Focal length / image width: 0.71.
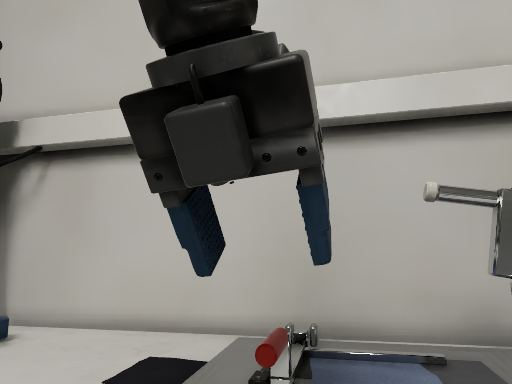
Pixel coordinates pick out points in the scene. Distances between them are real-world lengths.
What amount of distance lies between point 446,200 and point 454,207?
0.28 metres

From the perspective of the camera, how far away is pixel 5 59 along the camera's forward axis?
844 mm

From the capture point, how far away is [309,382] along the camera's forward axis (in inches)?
11.81

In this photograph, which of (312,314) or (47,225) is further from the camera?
(47,225)

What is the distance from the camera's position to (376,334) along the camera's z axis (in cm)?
57.5

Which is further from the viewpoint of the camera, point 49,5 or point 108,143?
point 49,5

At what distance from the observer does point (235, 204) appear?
0.66 meters

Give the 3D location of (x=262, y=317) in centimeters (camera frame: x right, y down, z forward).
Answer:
(1.1, 21.2, 62.0)

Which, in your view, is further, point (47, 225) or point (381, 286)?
point (47, 225)

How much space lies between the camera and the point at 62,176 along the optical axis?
29.85 inches

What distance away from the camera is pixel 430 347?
40.2cm

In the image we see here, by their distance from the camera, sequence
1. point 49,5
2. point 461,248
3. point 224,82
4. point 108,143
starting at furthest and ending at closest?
1. point 49,5
2. point 108,143
3. point 461,248
4. point 224,82

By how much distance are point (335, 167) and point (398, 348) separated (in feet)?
1.03

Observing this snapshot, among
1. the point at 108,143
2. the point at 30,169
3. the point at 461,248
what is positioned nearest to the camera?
the point at 461,248

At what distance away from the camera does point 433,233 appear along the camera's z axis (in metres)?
0.58

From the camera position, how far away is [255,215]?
2.132 ft

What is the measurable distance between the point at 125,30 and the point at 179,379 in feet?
2.27

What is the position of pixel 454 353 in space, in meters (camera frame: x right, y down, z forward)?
(0.205, 0.166, 0.378)

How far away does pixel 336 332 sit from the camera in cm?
58.9

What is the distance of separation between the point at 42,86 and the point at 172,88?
78.2cm

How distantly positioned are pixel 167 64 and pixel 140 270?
0.58m

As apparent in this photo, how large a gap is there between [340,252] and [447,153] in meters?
0.23

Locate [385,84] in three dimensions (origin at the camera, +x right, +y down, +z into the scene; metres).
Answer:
(0.209, -0.173, 0.592)
